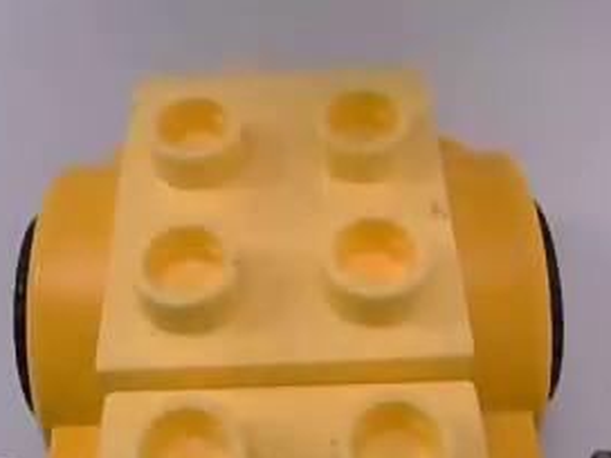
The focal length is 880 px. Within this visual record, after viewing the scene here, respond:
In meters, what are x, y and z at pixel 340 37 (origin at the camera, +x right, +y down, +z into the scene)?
(0.006, -0.036, 0.163)

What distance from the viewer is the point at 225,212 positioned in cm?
8.5

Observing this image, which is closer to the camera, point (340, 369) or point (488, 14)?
point (340, 369)

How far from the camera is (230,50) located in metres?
0.162

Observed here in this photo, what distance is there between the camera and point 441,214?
8.5 centimetres

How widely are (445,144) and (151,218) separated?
37 millimetres

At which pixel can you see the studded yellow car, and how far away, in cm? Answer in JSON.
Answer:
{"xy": [272, 245], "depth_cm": 8.2}

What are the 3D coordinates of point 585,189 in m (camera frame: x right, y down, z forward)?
(0.044, -0.006, 0.140)

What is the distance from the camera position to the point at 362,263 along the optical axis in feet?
0.268

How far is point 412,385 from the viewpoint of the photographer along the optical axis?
0.251 ft

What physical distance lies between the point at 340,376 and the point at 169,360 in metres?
0.015

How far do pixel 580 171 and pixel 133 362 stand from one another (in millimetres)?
91

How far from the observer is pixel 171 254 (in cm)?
8.3

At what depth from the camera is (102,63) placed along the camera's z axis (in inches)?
6.32

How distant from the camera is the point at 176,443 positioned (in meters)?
0.074

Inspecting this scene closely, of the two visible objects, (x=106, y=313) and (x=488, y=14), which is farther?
(x=488, y=14)

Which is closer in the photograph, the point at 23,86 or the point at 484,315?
the point at 484,315
